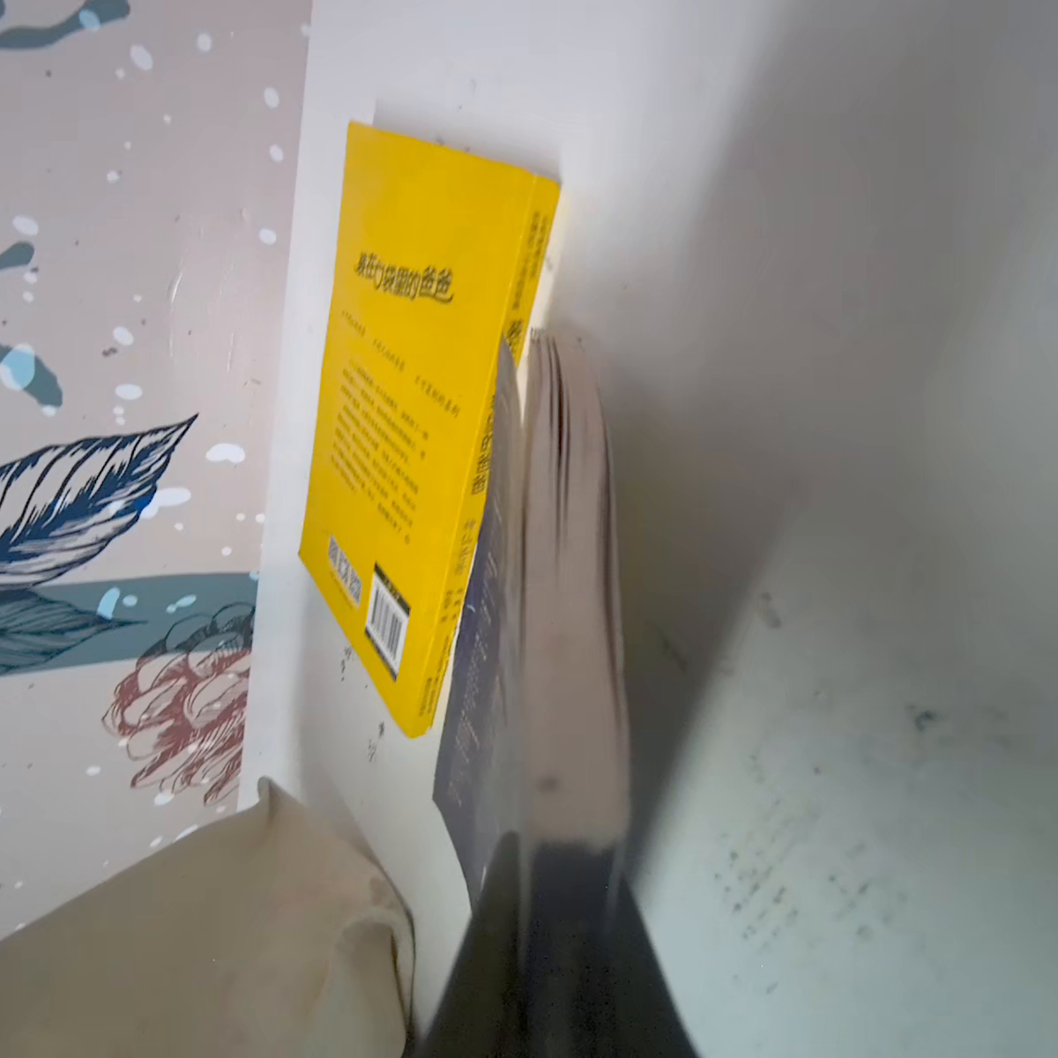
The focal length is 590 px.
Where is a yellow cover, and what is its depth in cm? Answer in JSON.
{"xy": [443, 214], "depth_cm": 20.8}
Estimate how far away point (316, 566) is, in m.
0.326
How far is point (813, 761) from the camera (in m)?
0.124
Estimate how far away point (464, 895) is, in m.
0.250
